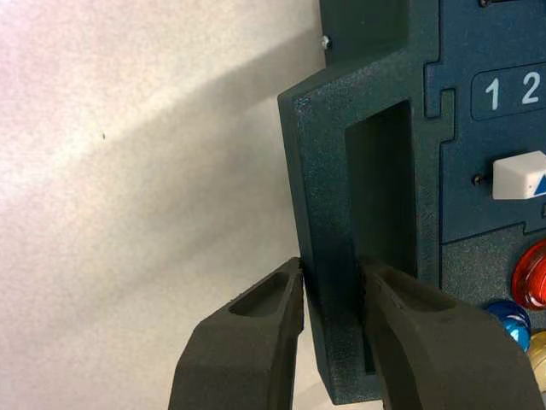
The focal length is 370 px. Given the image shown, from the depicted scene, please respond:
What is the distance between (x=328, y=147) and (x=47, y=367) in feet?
0.65

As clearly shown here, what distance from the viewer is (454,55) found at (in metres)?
0.11

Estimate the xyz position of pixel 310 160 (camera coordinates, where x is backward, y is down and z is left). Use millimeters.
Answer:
(-109, -13, -11)

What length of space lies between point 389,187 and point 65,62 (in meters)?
0.15

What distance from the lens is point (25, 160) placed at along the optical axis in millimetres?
173

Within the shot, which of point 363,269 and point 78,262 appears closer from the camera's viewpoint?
point 363,269

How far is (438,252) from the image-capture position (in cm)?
13.0

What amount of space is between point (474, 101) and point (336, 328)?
90mm

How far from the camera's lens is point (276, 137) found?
0.634 feet

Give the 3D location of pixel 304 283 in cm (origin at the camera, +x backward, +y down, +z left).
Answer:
(-12.6, 2.7, -1.1)

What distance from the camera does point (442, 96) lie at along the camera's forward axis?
11.1 cm

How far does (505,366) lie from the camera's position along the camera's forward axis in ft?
0.22

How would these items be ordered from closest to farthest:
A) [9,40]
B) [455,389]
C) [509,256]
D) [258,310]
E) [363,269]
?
1. [455,389]
2. [258,310]
3. [363,269]
4. [509,256]
5. [9,40]

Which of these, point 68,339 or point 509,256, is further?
point 68,339

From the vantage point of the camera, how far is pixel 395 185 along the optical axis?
128mm

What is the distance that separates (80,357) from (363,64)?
0.679 ft

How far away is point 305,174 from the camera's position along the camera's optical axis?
0.11 metres

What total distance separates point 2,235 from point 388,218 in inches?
6.88

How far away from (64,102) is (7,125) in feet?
0.08

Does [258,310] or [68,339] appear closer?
[258,310]

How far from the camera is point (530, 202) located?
0.13 metres

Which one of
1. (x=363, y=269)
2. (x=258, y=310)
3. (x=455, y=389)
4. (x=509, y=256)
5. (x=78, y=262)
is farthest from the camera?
(x=78, y=262)

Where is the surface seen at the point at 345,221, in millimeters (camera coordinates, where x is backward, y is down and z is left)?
(-118, 5, -24)
